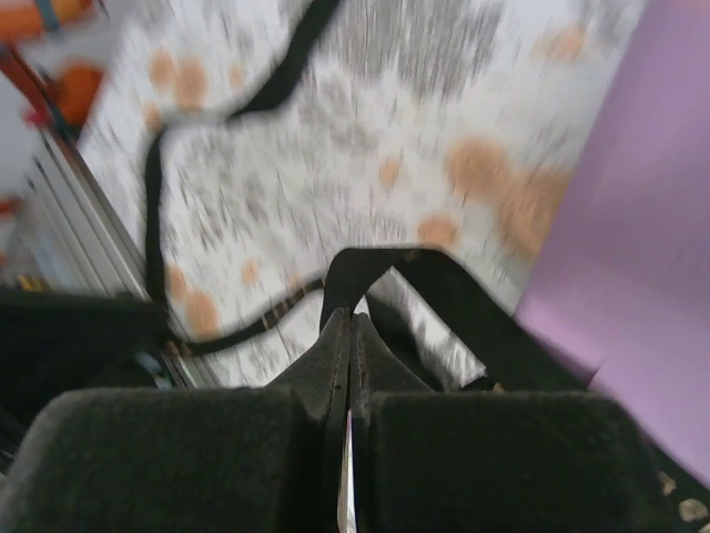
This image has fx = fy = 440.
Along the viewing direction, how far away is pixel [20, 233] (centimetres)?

52.0 cm

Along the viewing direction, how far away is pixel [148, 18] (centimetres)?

36.1 cm

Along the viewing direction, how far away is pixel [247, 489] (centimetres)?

3.0 cm

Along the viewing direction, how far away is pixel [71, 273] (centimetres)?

45.9 cm

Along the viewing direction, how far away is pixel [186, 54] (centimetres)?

33.8 cm

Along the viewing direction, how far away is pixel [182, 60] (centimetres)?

34.1 cm

